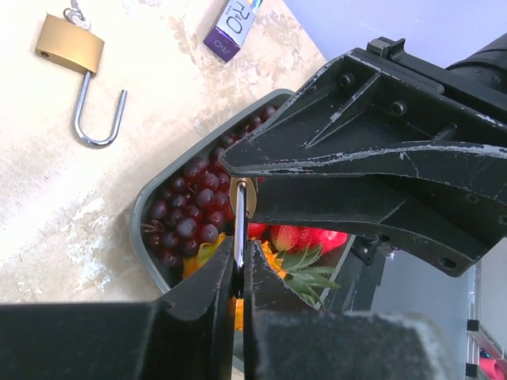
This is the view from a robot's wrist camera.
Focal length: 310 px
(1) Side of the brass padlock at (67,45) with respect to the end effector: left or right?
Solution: Left
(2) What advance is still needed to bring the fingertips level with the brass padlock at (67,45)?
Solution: Around 9.9 inches
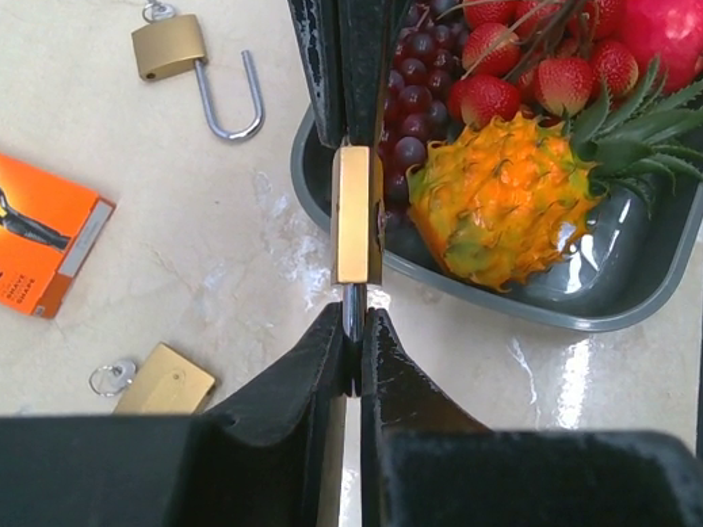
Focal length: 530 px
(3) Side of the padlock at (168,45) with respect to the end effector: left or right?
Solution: Left
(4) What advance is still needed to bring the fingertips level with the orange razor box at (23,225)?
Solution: Around 7.3 inches
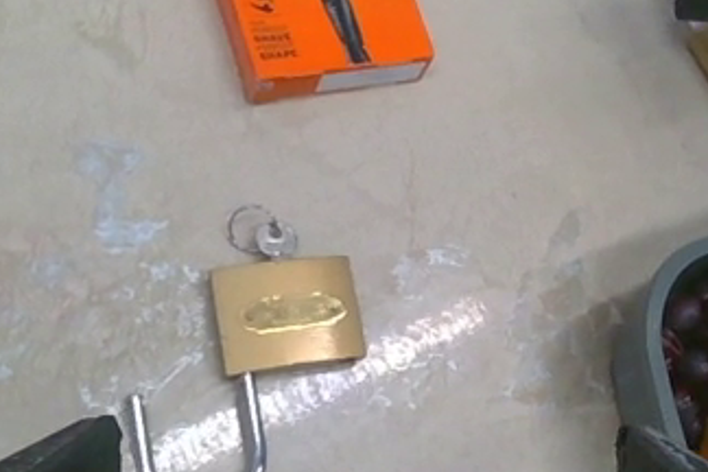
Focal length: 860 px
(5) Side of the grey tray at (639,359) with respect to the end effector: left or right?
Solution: Right
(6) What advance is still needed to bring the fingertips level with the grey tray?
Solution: Around 6.6 inches
